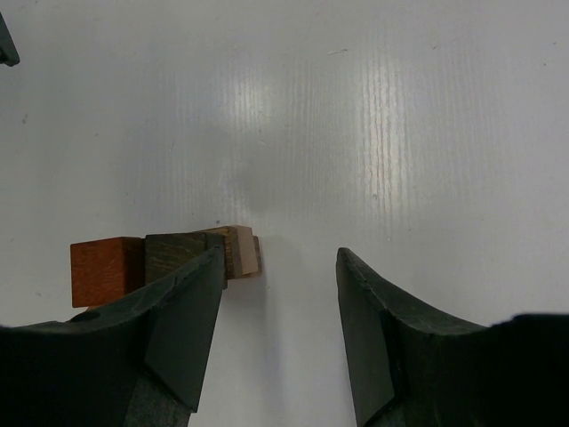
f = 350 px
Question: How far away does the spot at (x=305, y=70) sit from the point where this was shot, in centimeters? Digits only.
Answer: 27.1

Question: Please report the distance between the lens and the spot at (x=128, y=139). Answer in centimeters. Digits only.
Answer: 30.0

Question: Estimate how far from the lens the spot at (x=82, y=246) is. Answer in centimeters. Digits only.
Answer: 16.1

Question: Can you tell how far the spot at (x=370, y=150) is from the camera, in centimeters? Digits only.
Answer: 25.4

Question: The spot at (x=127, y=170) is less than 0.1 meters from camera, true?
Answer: No.

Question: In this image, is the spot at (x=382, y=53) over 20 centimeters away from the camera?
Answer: Yes.

